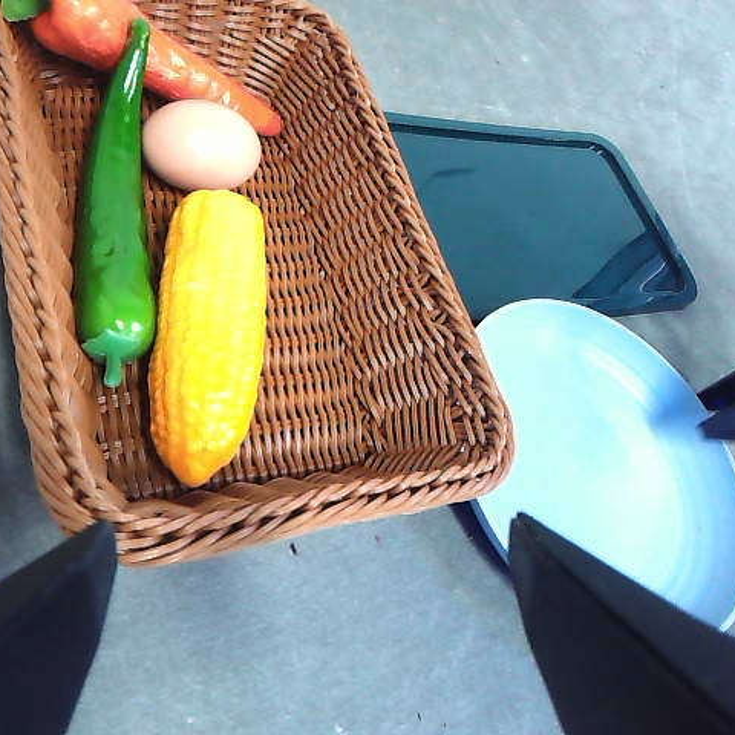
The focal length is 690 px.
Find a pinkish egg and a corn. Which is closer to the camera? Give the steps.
Pinkish egg: pixel (199, 146), depth ≈ 33.7 cm
Corn: pixel (209, 352), depth ≈ 27.8 cm
Comparison: 27.8 < 33.7
Answer: corn
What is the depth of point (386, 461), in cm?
32.3
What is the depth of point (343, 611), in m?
0.31
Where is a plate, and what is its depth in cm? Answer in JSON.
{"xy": [610, 461], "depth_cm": 41.4}
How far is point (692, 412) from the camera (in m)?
0.44
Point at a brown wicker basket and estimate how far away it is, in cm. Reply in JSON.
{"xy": [403, 369], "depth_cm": 33.9}
